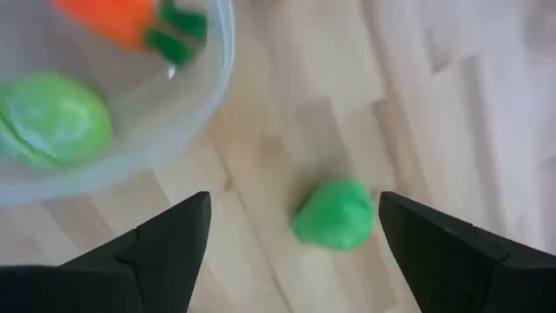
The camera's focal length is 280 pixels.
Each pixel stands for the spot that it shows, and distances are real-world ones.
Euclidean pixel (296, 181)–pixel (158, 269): 6 inches
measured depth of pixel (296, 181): 9 inches
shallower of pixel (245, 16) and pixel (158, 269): pixel (158, 269)
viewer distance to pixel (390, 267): 10 inches
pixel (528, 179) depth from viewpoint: 11 inches
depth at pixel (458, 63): 9 inches
